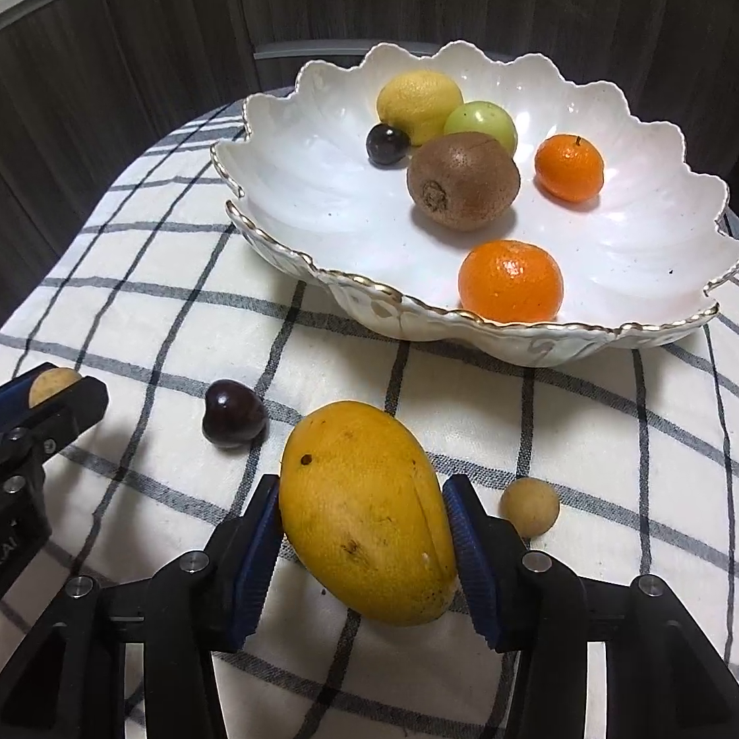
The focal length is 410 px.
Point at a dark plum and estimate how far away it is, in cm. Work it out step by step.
Position in the image: (235, 415)
Endpoints: (232, 449), (239, 382)
Apparent size = √((239 - 232)² + (449 - 382)²) = 67 px
Physical size ≈ 2.7 cm
Distance = focal length · physical size / apparent size = 410 · 2.7 / 67 = 16.5 cm
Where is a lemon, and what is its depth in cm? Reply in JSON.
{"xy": [419, 105], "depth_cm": 21.6}
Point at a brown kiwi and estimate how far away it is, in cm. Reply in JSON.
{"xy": [464, 181], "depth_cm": 17.4}
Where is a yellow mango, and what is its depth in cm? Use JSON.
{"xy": [368, 514], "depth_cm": 9.1}
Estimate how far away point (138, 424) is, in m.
0.17
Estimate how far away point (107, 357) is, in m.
0.19
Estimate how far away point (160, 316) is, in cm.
20.5
